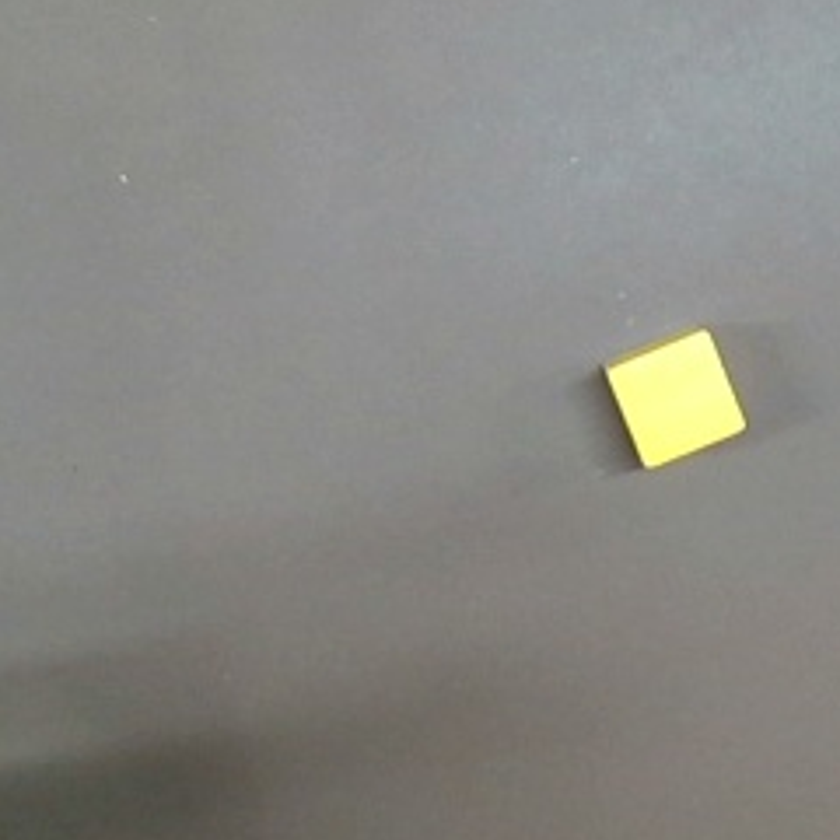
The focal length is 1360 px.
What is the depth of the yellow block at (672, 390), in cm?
66.2
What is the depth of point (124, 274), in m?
0.656
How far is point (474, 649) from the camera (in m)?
0.682
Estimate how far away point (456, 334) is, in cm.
66.4
